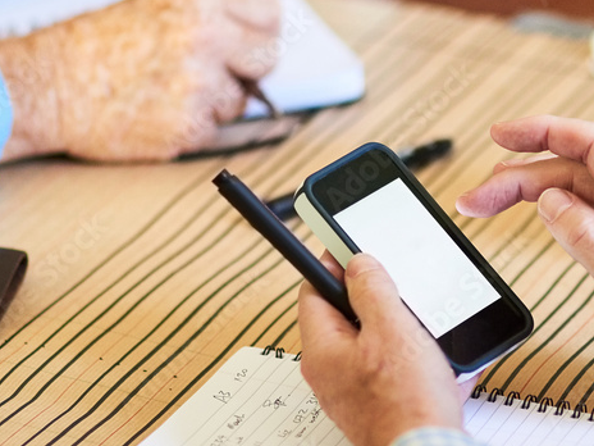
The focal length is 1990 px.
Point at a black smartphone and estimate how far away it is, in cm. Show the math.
Pixel: (416, 254)
Edges: (324, 167), (513, 346)
Size in pixels = √((513 − 324)² + (346 − 167)²) = 260 px
True size ≈ 9.5 cm
Depth = focal length × true size / size in pixels = 1990 × 9.5 / 260 = 72.7 cm
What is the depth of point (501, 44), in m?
0.942
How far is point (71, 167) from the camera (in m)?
0.869
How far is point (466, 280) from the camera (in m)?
0.725
